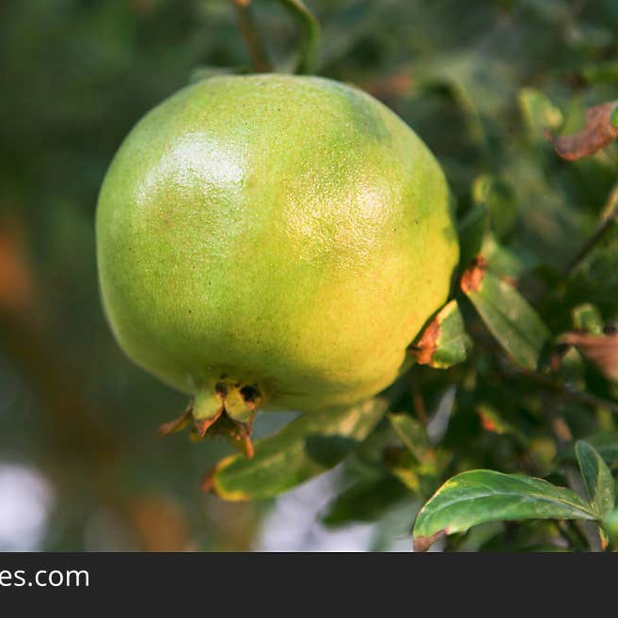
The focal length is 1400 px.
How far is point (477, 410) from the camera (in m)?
0.363
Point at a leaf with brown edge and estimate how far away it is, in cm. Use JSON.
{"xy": [494, 503], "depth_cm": 28.5}
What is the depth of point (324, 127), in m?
0.312
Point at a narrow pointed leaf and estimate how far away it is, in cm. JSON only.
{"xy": [296, 451], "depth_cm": 35.8}
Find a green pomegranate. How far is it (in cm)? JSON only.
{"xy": [272, 244], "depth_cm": 29.8}
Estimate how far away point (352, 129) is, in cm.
31.4
